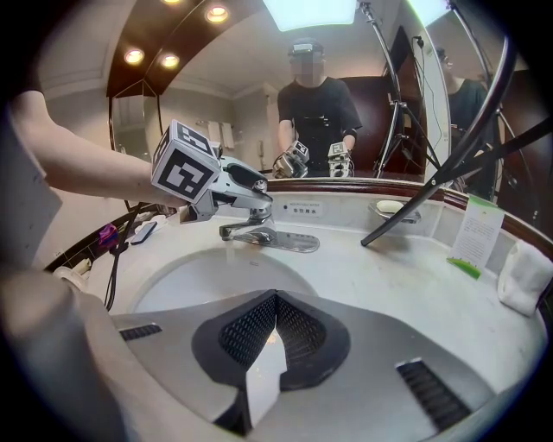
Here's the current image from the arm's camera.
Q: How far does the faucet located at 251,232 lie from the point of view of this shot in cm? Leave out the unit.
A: 26.1
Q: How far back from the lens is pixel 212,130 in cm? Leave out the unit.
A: 133.7
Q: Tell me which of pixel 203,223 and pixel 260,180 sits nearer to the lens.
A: pixel 260,180
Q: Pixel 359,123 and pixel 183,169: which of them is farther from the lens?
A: pixel 359,123
